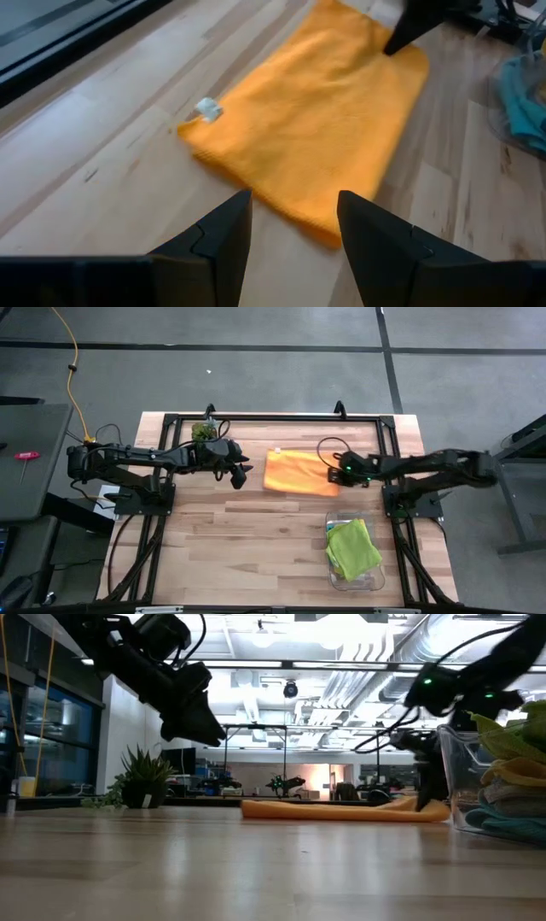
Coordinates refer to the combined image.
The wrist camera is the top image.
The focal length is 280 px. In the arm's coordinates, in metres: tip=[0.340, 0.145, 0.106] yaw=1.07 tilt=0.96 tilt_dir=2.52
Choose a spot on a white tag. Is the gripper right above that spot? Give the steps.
White tag: pixel (206, 108)
Spot straight below the gripper: (261, 269)
Error right in the picture ≈ -0.060 m
Error up in the picture ≈ 0.145 m
Picture right, in the arm's axes = (cos(yaw), sin(yaw)) = (cos(1.07), sin(1.07)) = (0.480, 0.877)
Picture up, in the arm's axes = (-sin(yaw), cos(yaw)) = (-0.877, 0.480)
Move = error right × picture right + error up × picture up = -0.060 × (0.480, 0.877) + 0.145 × (-0.877, 0.480) = (-0.156, 0.017) m
New position = tip + move = (0.340, 0.145) + (-0.156, 0.017) = (0.184, 0.162) m
Distance to move = √((-0.156)² + 0.017²) = 0.157 m
Lined up (within 0.02 m)? 0.157 ≥ 0.02, so no
